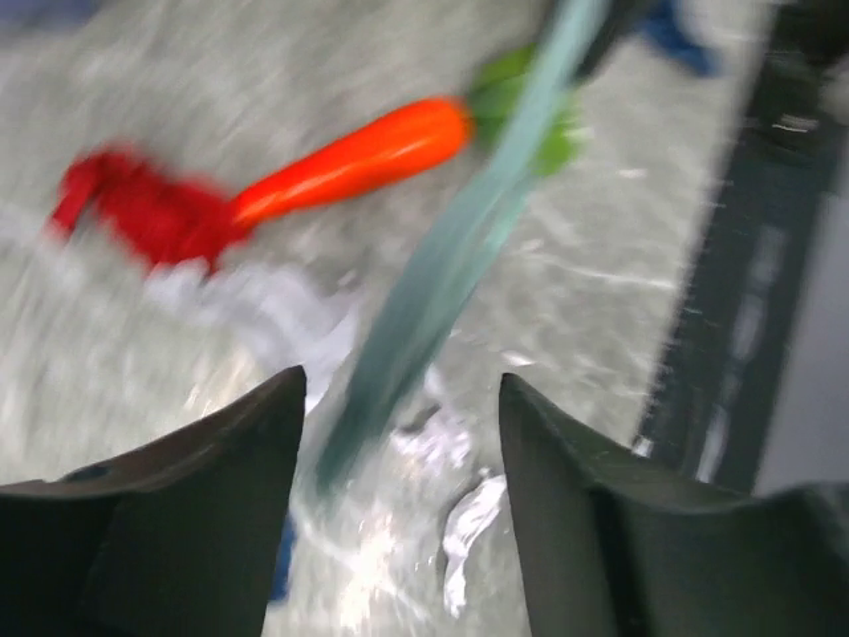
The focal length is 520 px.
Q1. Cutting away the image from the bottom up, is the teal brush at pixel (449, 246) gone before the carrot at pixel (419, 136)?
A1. yes

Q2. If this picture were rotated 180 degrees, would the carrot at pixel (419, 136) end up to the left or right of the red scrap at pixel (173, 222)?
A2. left

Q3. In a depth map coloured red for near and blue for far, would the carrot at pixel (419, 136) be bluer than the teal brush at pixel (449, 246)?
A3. yes

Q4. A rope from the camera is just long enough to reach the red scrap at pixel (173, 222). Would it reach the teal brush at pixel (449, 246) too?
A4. yes

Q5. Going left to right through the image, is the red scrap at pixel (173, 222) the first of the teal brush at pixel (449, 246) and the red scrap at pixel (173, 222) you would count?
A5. yes

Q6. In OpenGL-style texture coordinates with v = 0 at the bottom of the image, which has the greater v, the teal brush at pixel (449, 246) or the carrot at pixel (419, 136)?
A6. the carrot

